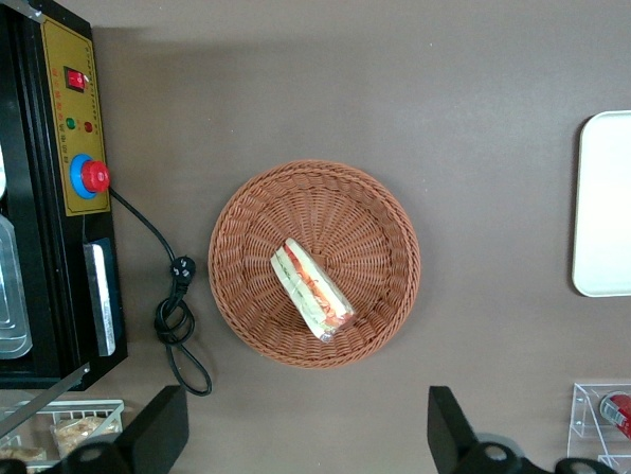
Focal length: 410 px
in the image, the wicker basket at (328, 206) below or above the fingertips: above
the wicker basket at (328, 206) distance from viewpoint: 58.8cm
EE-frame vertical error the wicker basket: 5.7cm up
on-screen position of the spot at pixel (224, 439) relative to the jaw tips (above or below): below
